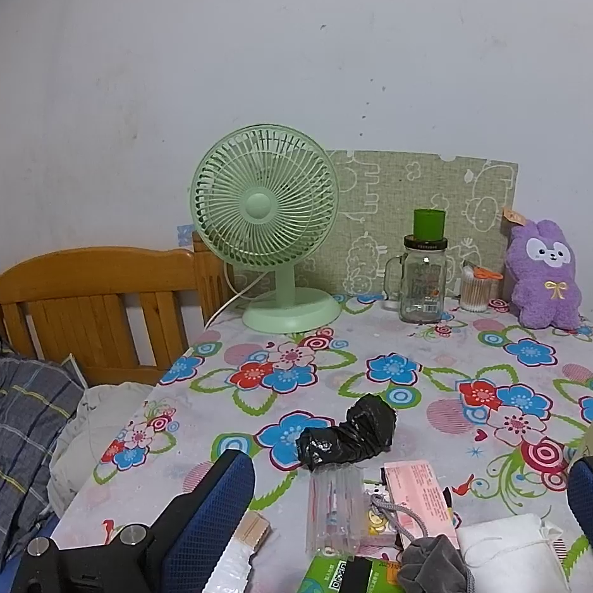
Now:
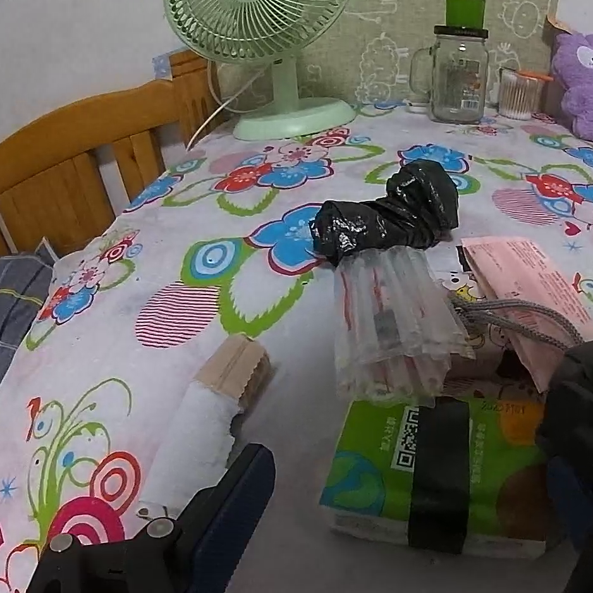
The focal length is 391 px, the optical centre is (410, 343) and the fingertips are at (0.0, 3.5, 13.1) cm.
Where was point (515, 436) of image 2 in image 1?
[392, 580]
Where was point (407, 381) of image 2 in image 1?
[342, 548]
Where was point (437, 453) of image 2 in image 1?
[351, 584]
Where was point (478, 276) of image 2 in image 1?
[389, 489]
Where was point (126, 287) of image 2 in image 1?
[171, 457]
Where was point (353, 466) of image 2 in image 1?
[311, 585]
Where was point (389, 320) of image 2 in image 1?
[334, 517]
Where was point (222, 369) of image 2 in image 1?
[245, 531]
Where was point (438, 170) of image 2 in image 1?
[381, 403]
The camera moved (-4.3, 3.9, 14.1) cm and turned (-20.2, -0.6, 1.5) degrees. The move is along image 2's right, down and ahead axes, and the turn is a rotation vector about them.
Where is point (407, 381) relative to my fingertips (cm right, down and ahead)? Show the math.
Same point in image 1: (342, 548)
Lens distortion: too large to triangulate
Estimated depth ≈ 13.5 cm
Right of the camera = (x - centre x) · depth / focal length = (407 - 410) · 13.5 / 391 = -0.1 cm
Down from the camera = (y - centre y) · depth / focal length = (381 - 343) · 13.5 / 391 = 1.3 cm
From the fingertips = (right, down, depth) - fingertips = (-0.1, 1.3, 13.5) - (0.0, 3.5, 13.1) = (-0.1, -2.2, 0.4) cm
If I closed now, would that point be between the fingertips? no
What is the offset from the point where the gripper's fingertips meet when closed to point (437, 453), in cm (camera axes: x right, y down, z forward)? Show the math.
Same point in image 1: (351, 584)
Lens distortion: too large to triangulate
Estimated depth ≈ 11.8 cm
Right of the camera = (x - centre x) · depth / focal length = (437 - 410) · 11.8 / 391 = 0.8 cm
Down from the camera = (y - centre y) · depth / focal length = (453 - 343) · 11.8 / 391 = 3.3 cm
From the fingertips = (right, down, depth) - fingertips = (0.8, 3.3, 11.8) - (0.0, 3.5, 13.1) = (0.8, -0.2, -1.3) cm
If I closed now, would that point be between the fingertips? yes
